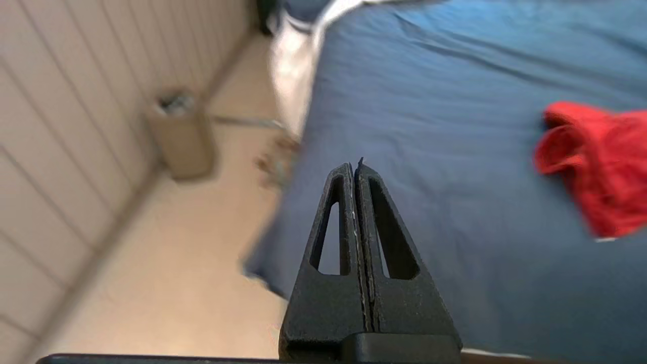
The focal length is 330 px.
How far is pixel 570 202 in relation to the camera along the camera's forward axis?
0.366 metres

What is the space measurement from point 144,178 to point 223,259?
1.421 ft

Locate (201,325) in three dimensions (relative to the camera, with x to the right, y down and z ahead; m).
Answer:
(-0.299, 0.338, 0.802)

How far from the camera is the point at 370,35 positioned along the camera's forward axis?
672 mm

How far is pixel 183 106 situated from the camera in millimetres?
1007

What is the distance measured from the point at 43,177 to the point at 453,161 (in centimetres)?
89.4

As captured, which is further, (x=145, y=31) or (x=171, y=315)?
(x=145, y=31)

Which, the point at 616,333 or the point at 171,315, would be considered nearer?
the point at 616,333

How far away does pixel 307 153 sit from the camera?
440 mm

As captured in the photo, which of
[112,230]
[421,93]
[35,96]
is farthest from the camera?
[112,230]

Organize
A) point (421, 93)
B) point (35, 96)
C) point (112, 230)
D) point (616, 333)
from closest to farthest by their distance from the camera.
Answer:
1. point (616, 333)
2. point (421, 93)
3. point (35, 96)
4. point (112, 230)

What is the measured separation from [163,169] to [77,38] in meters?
0.476

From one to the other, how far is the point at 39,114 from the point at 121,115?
247 millimetres

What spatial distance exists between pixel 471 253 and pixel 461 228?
0.097ft

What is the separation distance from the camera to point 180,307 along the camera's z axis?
830 mm

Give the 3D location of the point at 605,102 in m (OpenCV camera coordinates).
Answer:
(0.428, -0.129, 0.494)

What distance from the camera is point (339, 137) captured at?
43.4cm

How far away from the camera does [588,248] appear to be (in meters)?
0.353

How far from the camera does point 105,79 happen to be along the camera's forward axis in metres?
0.910

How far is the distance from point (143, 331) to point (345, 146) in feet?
2.374

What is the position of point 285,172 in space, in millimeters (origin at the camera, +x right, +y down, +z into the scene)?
(-135, -52, 1157)

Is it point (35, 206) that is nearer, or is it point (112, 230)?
point (35, 206)

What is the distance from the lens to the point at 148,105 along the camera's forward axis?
3.346 ft
